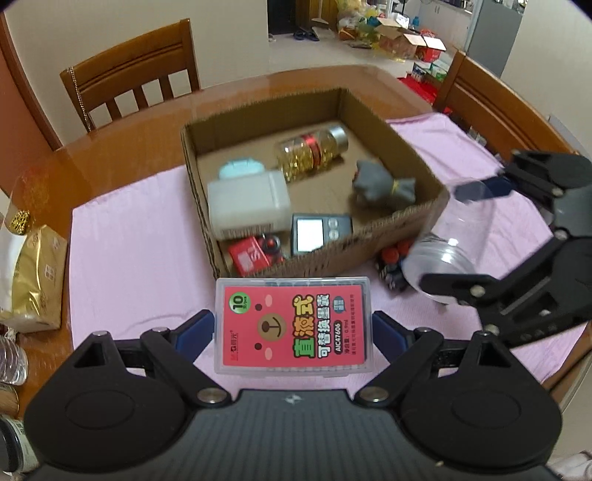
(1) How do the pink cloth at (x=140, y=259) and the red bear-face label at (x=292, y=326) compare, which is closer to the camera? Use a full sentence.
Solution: When the pink cloth at (x=140, y=259) and the red bear-face label at (x=292, y=326) are compared by distance to the camera, the closer is the red bear-face label.
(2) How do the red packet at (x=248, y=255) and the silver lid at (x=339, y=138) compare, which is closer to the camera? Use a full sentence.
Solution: When the red packet at (x=248, y=255) and the silver lid at (x=339, y=138) are compared by distance to the camera, the closer is the red packet.
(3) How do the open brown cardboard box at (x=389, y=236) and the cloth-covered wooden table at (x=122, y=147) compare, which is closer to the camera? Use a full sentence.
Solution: When the open brown cardboard box at (x=389, y=236) and the cloth-covered wooden table at (x=122, y=147) are compared by distance to the camera, the closer is the open brown cardboard box.
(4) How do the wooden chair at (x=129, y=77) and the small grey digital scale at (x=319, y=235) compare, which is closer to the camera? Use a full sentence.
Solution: When the wooden chair at (x=129, y=77) and the small grey digital scale at (x=319, y=235) are compared by distance to the camera, the closer is the small grey digital scale.
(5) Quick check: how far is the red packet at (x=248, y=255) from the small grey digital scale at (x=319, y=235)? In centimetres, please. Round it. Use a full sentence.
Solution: distance from the red packet at (x=248, y=255) to the small grey digital scale at (x=319, y=235) is roughly 8 cm
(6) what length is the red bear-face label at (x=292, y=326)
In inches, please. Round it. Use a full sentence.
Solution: Measured along its longest side, the red bear-face label at (x=292, y=326) is about 3 in.
